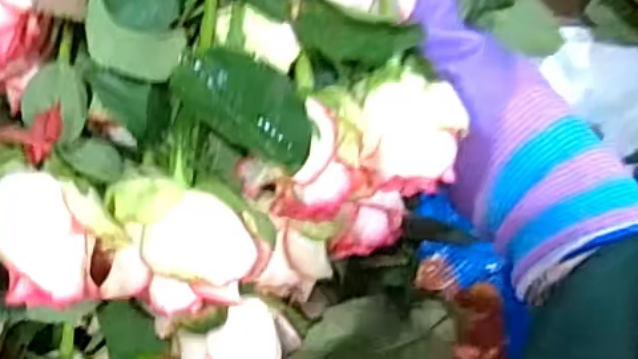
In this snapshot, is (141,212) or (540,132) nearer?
(141,212)

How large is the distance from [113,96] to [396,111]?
0.368 ft

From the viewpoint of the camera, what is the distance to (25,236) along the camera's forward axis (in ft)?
0.853

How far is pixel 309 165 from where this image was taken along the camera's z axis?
0.970ft

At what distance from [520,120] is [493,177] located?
2.5 cm

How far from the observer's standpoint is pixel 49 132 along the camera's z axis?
0.270 metres

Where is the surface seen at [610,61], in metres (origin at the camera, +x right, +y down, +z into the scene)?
(0.166, -0.067, 0.486)

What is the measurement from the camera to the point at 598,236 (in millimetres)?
305

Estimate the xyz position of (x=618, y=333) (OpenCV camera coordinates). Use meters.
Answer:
(0.099, 0.053, 0.270)

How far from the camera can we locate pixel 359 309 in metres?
0.342

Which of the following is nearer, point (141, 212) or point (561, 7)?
point (141, 212)

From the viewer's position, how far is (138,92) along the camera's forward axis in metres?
0.291

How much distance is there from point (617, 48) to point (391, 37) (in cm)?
22.0

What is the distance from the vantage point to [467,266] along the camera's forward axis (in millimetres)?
429

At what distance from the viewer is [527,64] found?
0.349 m

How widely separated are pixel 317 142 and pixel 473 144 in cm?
7.9

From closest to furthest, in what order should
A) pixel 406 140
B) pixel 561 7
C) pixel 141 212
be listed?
pixel 141 212 < pixel 406 140 < pixel 561 7

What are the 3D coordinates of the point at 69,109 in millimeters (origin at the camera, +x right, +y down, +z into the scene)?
(-100, -29, 292)

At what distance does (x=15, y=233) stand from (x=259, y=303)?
111 mm

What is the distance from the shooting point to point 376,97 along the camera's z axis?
1.021 ft

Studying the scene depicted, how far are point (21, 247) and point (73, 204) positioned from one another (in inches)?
1.06

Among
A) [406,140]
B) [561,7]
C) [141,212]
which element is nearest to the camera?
[141,212]
